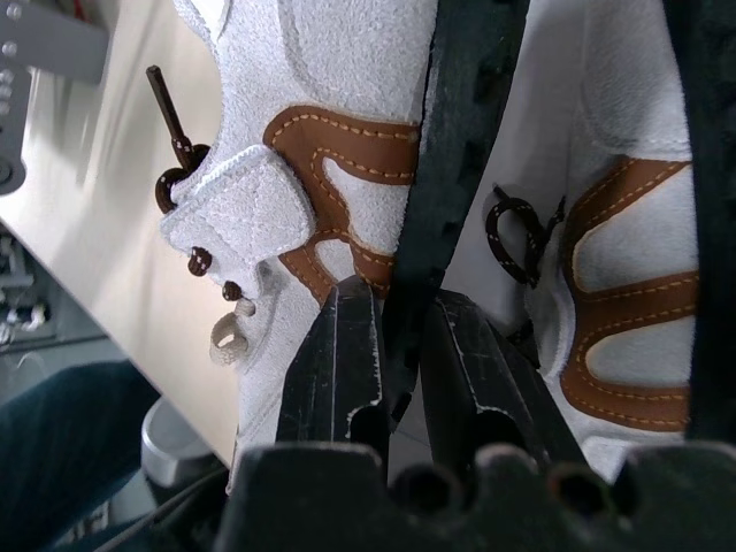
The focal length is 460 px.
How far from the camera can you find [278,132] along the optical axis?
0.090 metres

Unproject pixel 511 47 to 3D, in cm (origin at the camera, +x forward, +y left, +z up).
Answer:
(7.4, -2.5, 3.7)

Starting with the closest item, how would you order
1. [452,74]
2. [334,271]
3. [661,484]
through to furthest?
[661,484]
[452,74]
[334,271]

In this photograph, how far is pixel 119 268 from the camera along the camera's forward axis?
1.014ft

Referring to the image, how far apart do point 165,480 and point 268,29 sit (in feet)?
1.337

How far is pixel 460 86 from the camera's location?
75 mm

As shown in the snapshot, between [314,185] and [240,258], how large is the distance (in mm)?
30

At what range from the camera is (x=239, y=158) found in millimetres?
94

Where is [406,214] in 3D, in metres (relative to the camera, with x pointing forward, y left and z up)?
(0.086, -0.008, 0.011)

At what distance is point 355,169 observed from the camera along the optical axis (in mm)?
86

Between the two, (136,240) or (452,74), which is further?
(136,240)

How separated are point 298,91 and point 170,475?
0.387 m

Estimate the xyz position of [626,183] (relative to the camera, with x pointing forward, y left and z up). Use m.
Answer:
(0.093, -0.055, 0.019)

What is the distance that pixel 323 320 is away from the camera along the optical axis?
0.285 feet

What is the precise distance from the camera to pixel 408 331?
0.326 feet

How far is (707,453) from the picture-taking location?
0.174 ft

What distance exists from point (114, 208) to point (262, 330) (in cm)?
24.4

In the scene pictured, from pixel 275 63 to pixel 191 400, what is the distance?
231mm

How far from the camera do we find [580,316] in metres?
0.105

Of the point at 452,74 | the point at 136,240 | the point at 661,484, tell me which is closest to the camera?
the point at 661,484

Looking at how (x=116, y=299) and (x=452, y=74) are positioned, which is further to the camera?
(x=116, y=299)

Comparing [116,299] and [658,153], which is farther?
[116,299]
